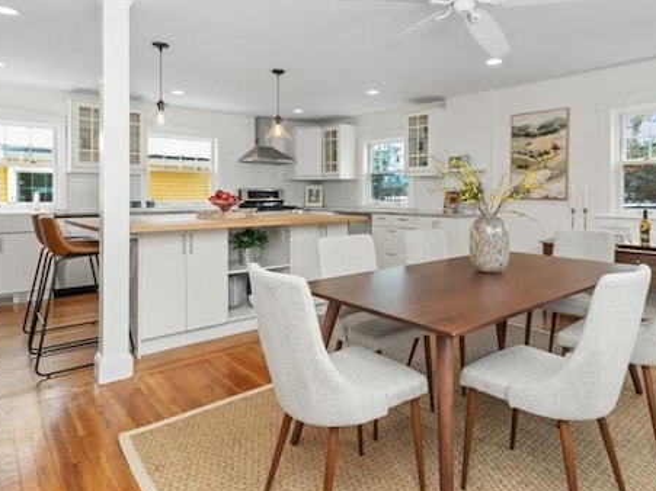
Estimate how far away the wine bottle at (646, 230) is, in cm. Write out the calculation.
Opposite edges: (646, 209), (644, 246)
Actual span ~ 30.8 cm
Apparent span = sqrt((646 - 644)**2 + (246 - 209)**2) = 37 px
Focal length ~ 430 px
Depth = focal length * actual span / apparent span = 430 * 30.8 / 37 = 357.9 cm
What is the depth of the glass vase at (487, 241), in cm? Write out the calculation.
Opposite edges: (489, 215), (489, 273)
Actual span ~ 31.2 cm
Apparent span = 273 - 215 = 58 px
Depth = focal length * actual span / apparent span = 430 * 31.2 / 58 = 231.3 cm
